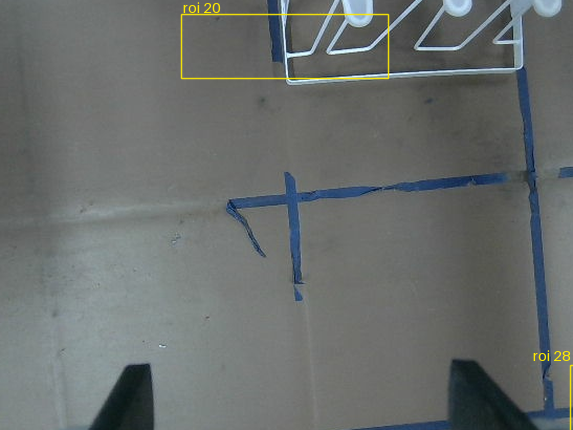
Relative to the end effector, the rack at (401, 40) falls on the right.
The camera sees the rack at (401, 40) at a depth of 481 mm.
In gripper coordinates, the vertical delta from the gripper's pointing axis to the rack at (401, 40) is 176 mm up.
